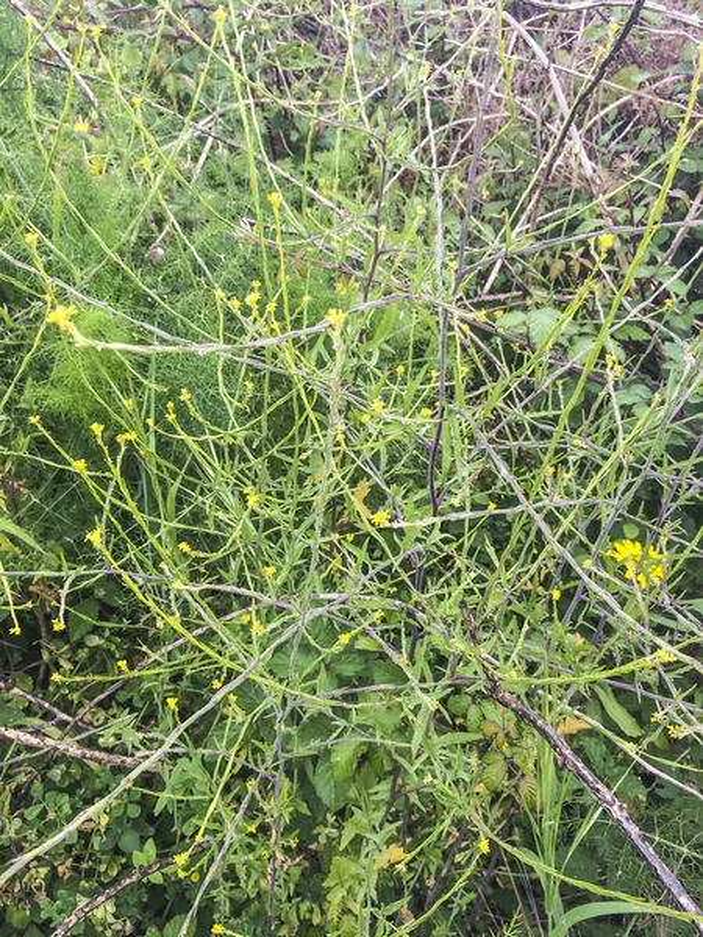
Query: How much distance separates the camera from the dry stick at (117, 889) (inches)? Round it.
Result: 46 inches.
